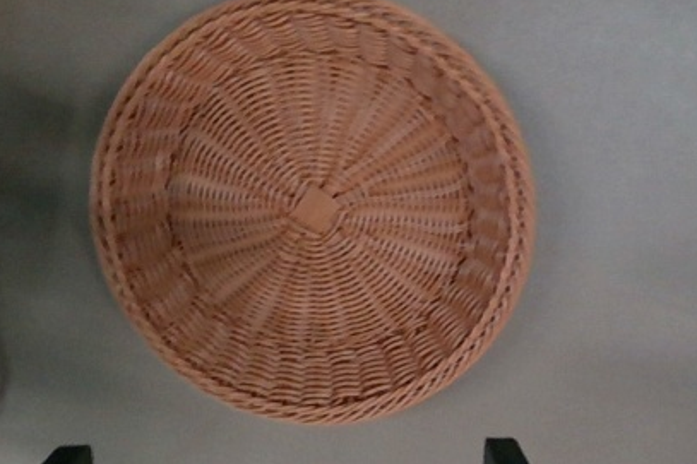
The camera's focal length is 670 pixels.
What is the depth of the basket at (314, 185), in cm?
43.7
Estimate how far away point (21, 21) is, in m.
0.471
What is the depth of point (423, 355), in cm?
47.3
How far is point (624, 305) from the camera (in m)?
0.498
